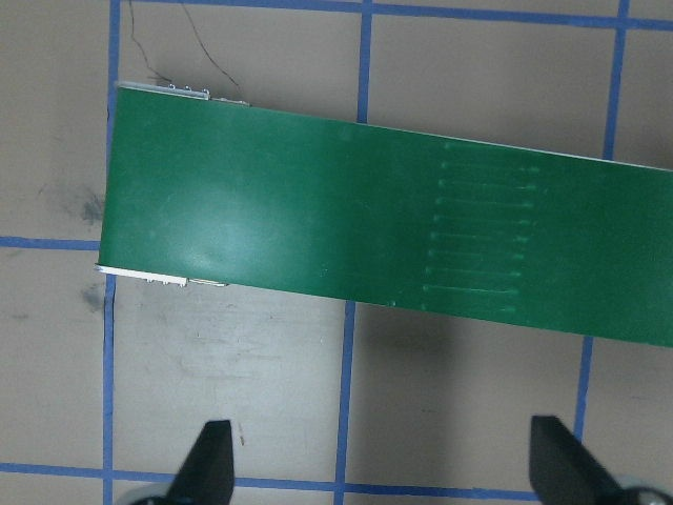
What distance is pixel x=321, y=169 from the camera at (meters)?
The depth is 0.408 meters.

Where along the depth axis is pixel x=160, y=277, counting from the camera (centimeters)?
Its depth is about 41.3 centimeters.

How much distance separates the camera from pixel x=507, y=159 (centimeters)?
Around 40.8 centimeters.

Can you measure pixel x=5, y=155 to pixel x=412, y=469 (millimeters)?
That's roughly 517 millimeters.

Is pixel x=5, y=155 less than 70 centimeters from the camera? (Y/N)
Y

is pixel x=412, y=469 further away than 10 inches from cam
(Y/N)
Y

